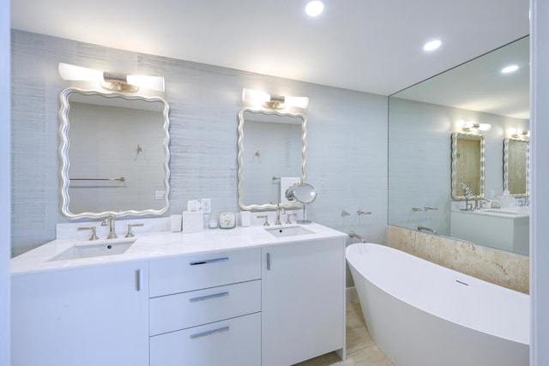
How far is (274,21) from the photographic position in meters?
1.42

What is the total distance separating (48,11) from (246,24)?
3.96 feet

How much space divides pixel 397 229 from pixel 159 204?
2.57 m

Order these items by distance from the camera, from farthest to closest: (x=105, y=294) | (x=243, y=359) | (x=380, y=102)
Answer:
(x=380, y=102) → (x=243, y=359) → (x=105, y=294)

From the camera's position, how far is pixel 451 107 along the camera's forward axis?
7.68 ft

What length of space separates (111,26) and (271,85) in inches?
49.9

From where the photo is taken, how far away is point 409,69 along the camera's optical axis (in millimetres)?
2047

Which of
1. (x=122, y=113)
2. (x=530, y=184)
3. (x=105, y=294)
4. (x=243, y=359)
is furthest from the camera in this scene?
(x=122, y=113)

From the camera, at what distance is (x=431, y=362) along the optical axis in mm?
1354

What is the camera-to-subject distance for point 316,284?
1593mm

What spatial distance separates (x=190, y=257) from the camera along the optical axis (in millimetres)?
1300

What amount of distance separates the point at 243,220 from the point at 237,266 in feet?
1.93

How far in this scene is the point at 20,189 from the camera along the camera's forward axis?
4.81 ft

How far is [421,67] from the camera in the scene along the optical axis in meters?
2.01

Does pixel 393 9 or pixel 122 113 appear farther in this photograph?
pixel 122 113

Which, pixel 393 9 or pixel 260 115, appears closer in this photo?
pixel 393 9

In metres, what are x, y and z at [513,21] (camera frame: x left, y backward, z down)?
(-1.55, -1.40, -1.05)

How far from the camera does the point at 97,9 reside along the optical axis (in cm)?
131

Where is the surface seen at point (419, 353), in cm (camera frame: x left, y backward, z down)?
(-96, -142, 113)

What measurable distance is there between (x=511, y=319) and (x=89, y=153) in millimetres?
3230

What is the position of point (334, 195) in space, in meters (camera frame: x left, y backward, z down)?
(-0.66, -2.39, 0.14)

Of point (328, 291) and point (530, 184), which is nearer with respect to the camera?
point (530, 184)

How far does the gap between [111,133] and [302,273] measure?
1.79m
